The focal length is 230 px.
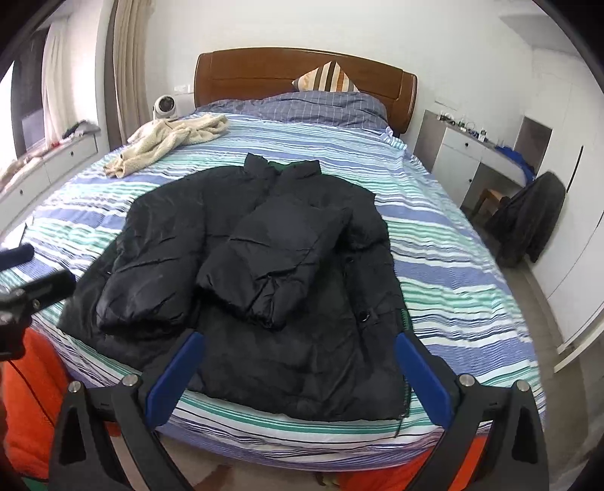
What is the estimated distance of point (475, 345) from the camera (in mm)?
270

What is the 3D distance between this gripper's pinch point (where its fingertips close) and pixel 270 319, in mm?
106

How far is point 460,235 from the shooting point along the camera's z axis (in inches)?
20.94

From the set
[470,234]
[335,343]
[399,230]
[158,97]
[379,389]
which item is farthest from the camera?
[158,97]

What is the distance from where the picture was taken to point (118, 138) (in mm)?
1411

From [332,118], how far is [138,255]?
1375 mm

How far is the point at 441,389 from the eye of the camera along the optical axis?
0.06m

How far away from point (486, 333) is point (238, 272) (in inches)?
16.08

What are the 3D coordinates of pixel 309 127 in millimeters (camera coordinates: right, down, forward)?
(57, -733, 1131)

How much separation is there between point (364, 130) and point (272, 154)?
0.80 metres

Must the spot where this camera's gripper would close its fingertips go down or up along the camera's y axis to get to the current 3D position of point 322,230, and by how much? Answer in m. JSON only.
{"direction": "up", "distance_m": 0.074}

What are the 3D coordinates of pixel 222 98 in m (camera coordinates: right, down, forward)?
(-0.630, -1.319, 1.480)

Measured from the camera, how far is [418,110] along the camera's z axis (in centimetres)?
151.2

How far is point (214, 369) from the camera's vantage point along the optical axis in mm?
192

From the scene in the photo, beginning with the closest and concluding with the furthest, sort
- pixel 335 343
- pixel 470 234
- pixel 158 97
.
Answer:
1. pixel 335 343
2. pixel 470 234
3. pixel 158 97

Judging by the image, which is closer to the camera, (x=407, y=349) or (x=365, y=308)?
(x=407, y=349)

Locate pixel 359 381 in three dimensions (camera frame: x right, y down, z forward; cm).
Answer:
(5.6, 11.3, 19.0)

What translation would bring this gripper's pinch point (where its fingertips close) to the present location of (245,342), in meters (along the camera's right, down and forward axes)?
(-0.055, 0.045, 0.087)

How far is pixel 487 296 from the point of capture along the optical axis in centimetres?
35.8

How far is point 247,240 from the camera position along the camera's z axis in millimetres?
299

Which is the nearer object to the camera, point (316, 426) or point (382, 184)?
point (316, 426)

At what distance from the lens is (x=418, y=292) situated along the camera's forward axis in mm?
351

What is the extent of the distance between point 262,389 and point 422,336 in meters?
0.23

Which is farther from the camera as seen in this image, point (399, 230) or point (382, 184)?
point (382, 184)

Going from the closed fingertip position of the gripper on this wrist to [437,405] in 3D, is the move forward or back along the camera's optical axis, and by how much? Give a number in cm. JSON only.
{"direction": "back", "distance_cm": 6.9}

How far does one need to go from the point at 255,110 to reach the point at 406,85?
1199mm

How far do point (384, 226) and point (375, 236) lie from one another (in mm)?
31
